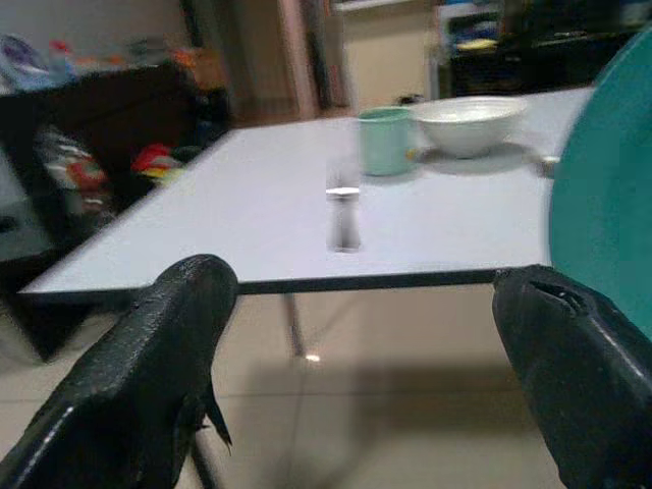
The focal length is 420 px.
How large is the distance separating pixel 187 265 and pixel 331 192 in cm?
42.9

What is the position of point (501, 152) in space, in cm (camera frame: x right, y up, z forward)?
(23.6, 13.5, 56.9)

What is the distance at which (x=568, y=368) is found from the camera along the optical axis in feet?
0.236

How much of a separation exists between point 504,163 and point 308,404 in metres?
0.717

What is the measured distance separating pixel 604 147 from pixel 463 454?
0.826 m

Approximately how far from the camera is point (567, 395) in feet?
0.236

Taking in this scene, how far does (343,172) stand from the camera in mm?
576

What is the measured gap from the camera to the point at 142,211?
22.33 inches

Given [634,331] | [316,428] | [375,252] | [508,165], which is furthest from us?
[316,428]

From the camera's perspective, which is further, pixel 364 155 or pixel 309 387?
pixel 309 387

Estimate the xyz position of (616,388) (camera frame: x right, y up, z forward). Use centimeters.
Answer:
(4.2, -2.1, 6.1)

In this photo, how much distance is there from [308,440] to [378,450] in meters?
0.154

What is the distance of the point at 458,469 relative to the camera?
0.818m

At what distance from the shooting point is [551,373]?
7.6 centimetres

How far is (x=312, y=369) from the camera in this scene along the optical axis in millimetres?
1084

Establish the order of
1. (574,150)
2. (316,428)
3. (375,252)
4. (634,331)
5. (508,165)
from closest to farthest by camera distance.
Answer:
(634,331) < (574,150) < (375,252) < (508,165) < (316,428)

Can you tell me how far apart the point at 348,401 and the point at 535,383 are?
3.138ft

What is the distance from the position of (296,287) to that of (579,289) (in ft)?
0.924

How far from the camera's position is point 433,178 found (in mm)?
515

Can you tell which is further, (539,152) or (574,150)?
(539,152)

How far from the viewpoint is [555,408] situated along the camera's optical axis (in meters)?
0.075

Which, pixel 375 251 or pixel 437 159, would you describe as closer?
pixel 375 251

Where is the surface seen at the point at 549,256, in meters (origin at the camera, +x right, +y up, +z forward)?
(0.096, -0.003, 0.181)
